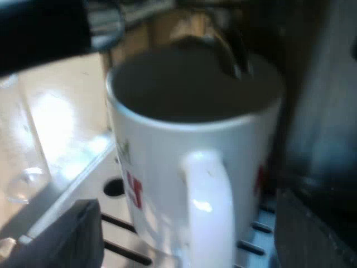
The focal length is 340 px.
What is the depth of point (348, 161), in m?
0.203
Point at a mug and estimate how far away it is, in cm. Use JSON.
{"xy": [189, 139], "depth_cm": 13.1}
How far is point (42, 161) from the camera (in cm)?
28.8
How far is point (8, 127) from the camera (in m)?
0.243
